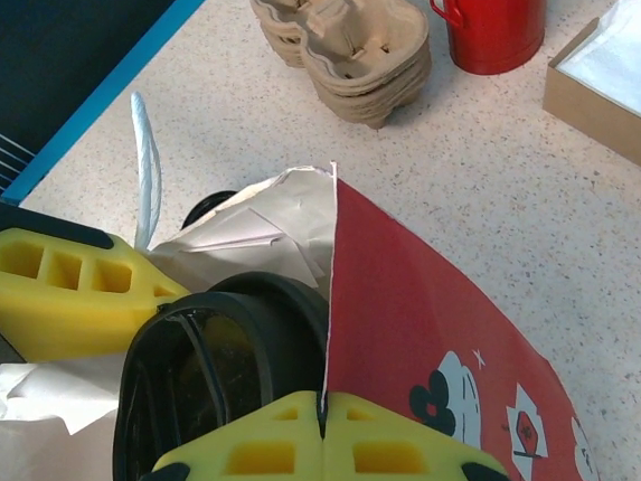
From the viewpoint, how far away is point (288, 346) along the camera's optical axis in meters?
0.105

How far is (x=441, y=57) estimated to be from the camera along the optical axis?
474 millimetres

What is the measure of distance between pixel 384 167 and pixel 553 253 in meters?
0.177

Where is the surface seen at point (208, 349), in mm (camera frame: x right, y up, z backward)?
(-31, -30, -119)

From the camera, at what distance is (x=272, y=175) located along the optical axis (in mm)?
497

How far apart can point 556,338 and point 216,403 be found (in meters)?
0.308

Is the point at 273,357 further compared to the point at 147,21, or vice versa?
the point at 147,21

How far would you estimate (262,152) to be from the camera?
0.516 metres

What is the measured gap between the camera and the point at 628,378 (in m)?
0.308

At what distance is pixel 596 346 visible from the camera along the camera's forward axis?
0.323m

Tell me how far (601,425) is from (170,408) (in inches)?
12.21

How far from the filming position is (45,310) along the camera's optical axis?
11.6 centimetres

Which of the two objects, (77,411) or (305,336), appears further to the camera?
(77,411)

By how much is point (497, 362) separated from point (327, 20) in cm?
38.6

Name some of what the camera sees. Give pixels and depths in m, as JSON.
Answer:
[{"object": "bag", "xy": [427, 337], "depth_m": 0.113}]

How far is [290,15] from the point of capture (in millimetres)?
493

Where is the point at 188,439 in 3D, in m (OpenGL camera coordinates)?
(-0.037, -0.056, -0.121)
